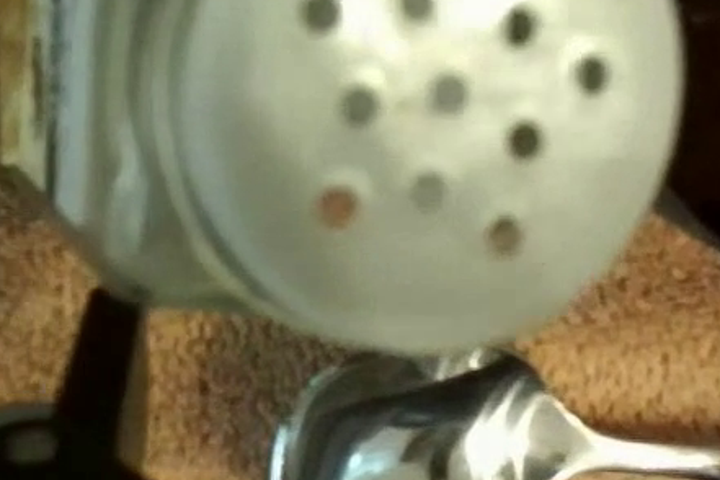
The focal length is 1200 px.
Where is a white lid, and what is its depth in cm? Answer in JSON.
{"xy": [420, 69], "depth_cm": 8.6}
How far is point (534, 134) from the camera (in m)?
0.090
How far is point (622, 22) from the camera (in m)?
0.090
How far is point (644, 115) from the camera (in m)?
0.092
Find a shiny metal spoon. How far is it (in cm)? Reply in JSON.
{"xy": [420, 448], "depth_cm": 18.7}
